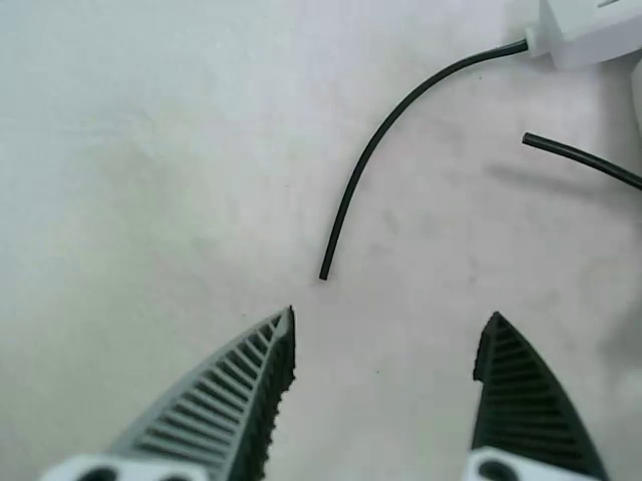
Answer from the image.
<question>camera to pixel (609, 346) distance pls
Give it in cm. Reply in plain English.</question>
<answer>From the lens, pixel (609, 346) is about 15.5 cm away.</answer>
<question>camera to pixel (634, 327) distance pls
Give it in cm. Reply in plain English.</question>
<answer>From the lens, pixel (634, 327) is about 15.4 cm away.</answer>
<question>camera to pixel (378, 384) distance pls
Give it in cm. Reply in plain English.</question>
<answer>From the lens, pixel (378, 384) is about 16.6 cm away.</answer>
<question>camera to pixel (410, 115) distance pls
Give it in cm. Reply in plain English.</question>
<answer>From the lens, pixel (410, 115) is about 18.5 cm away.</answer>
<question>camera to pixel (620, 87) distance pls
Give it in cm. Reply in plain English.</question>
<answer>From the lens, pixel (620, 87) is about 17.1 cm away.</answer>
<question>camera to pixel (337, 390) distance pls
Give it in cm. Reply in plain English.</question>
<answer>From the lens, pixel (337, 390) is about 16.9 cm away.</answer>
